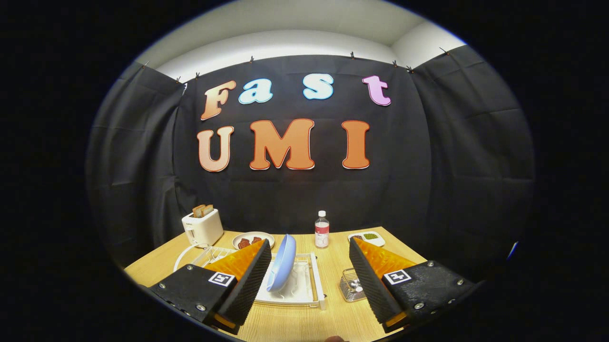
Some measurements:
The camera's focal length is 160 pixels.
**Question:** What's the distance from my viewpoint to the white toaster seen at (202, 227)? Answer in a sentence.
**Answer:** I'd say 49.1 cm.

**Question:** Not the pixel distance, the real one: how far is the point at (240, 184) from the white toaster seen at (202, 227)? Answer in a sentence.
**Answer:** I'd say 37.0 cm.

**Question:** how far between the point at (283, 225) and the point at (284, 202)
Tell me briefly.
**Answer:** Somewhere around 15.8 cm.

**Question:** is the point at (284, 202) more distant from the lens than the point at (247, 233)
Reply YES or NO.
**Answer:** YES

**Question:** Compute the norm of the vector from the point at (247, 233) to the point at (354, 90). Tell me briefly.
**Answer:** 107.8 cm

